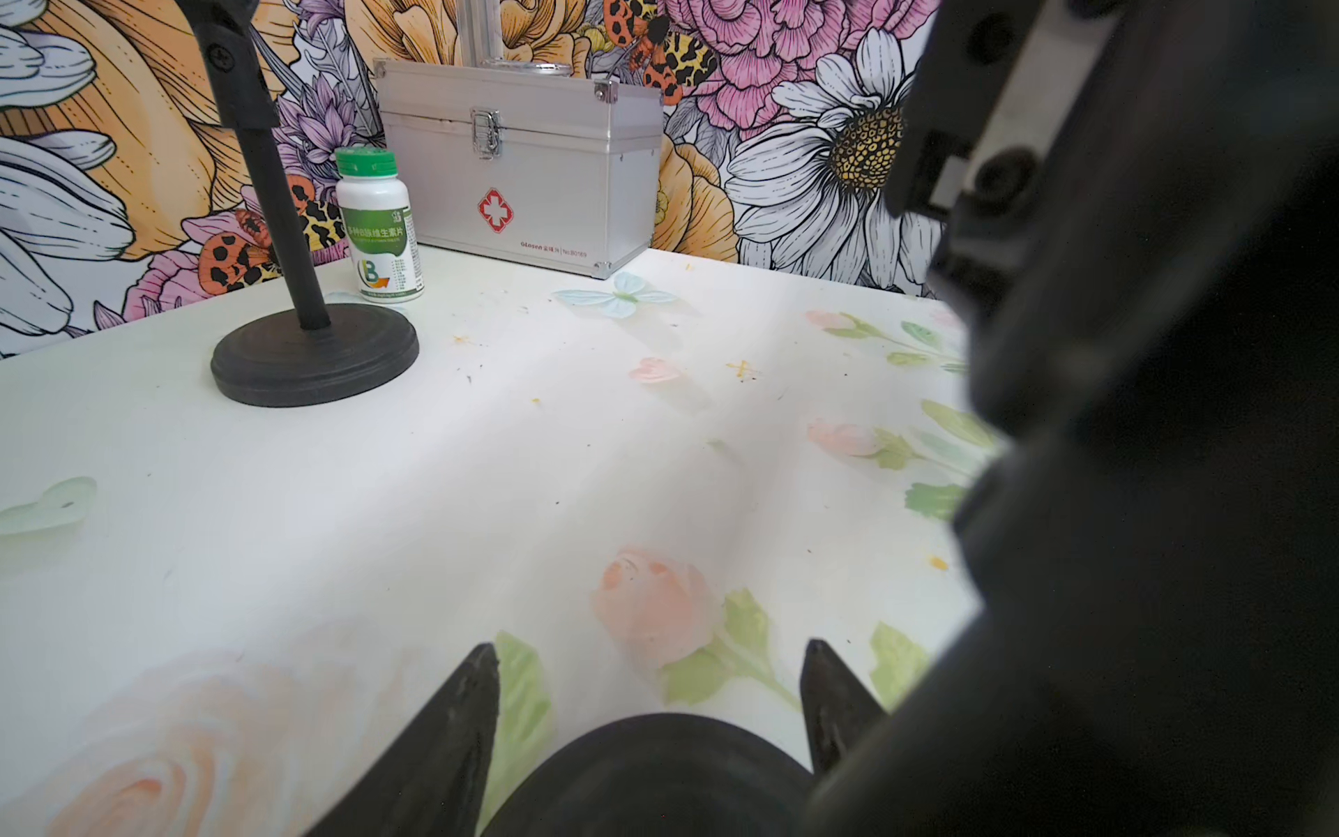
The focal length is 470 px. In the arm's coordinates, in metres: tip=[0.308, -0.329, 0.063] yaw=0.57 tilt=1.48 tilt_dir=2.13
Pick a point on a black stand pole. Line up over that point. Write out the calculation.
Black stand pole: pixel (318, 353)
Where the gripper would land: (638, 796)
Offset right in the image ≈ -0.205 m
Offset up in the image ≈ 0.208 m
Image right, in the arm's axes = (cos(yaw), sin(yaw)) = (cos(0.57), sin(0.57)) = (0.842, 0.540)
Image up, in the arm's axes = (-sin(yaw), cos(yaw)) = (-0.540, 0.842)
Move = offset right × image right + offset up × image up = -0.205 × (0.842, 0.540) + 0.208 × (-0.540, 0.842) = (-0.285, 0.064) m
New position = tip + move = (0.308, -0.329) + (-0.285, 0.064) = (0.023, -0.265) m
Length of the move = √((-0.285)² + 0.064²) = 0.292 m
Lined up before moving (within 0.02 m)? 0.292 ≥ 0.02, so no
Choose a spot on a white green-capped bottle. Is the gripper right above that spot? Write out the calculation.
White green-capped bottle: pixel (369, 190)
Where the gripper would land: (638, 796)
Offset right in the image ≈ -0.222 m
Offset up in the image ≈ 0.335 m
Image right, in the arm's axes = (cos(yaw), sin(yaw)) = (cos(0.57), sin(0.57)) = (0.842, 0.540)
Image up, in the arm's axes = (-sin(yaw), cos(yaw)) = (-0.540, 0.842)
Move = offset right × image right + offset up × image up = -0.222 × (0.842, 0.540) + 0.335 × (-0.540, 0.842) = (-0.368, 0.162) m
New position = tip + move = (0.308, -0.329) + (-0.368, 0.162) = (-0.060, -0.167) m
Length of the move = √((-0.368)² + 0.162²) = 0.402 m
Lined up (within 0.02 m)? 0.402 ≥ 0.02, so no
